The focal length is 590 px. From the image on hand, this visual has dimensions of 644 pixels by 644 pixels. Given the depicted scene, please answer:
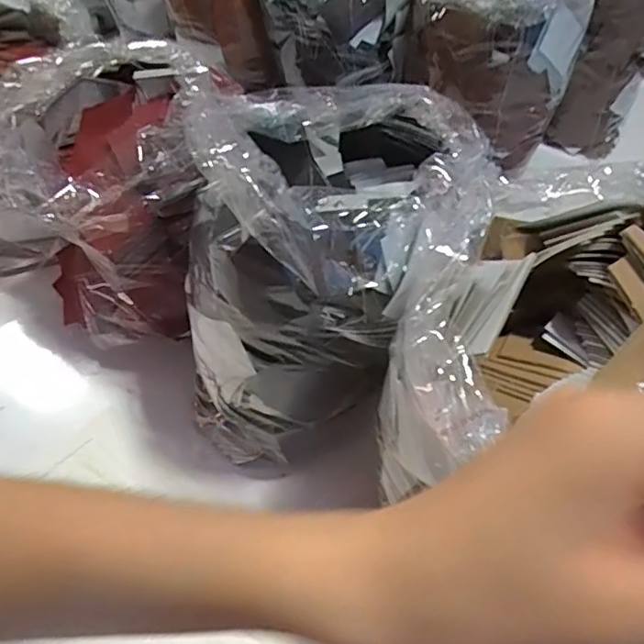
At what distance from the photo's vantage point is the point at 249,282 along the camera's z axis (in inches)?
13.33

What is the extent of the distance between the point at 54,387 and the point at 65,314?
96 mm

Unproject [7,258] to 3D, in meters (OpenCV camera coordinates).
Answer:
(-0.332, -0.067, 0.626)

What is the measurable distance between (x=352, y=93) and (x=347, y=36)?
1.001 ft

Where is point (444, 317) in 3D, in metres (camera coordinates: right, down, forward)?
(0.069, -0.002, 0.334)

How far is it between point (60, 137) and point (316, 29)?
340 millimetres

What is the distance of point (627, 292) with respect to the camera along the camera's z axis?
297 millimetres

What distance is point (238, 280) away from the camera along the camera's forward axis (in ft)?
1.116

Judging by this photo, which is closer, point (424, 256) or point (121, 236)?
point (424, 256)

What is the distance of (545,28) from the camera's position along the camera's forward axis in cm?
60.5

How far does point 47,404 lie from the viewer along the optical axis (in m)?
0.599

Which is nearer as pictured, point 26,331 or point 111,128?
point 111,128

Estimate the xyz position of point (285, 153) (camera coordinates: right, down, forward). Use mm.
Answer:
(-27, -124, 435)

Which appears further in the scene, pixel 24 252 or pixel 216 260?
pixel 24 252

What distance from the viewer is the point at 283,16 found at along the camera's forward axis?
27.76 inches

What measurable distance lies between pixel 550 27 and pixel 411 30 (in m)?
0.160

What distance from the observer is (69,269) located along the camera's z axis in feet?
1.605

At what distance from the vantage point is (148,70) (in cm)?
52.0

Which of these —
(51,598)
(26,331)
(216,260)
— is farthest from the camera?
(26,331)

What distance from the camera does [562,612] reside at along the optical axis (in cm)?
13.6

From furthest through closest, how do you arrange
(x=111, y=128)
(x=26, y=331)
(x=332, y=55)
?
(x=332, y=55), (x=26, y=331), (x=111, y=128)

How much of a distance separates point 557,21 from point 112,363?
21.99 inches

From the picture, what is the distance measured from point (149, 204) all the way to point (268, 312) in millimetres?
145
